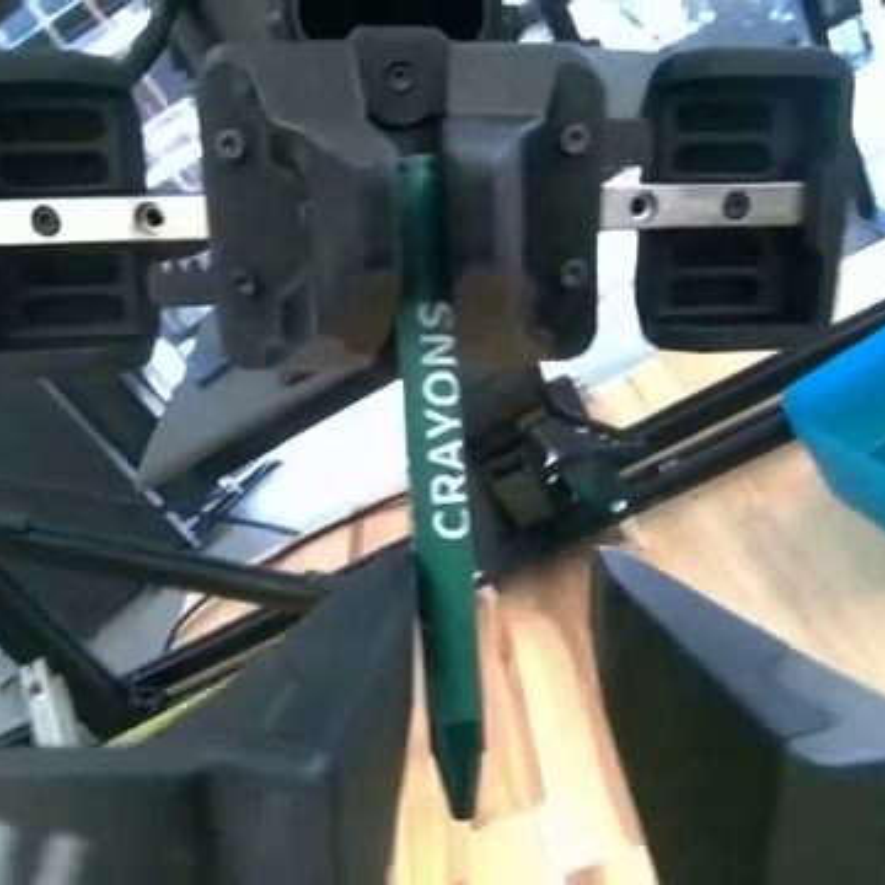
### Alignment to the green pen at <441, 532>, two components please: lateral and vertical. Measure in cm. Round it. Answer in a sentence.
Slide 1 centimetre to the left and 1 centimetre up.

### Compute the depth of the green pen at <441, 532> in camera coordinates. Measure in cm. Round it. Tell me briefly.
Close to 11 centimetres.

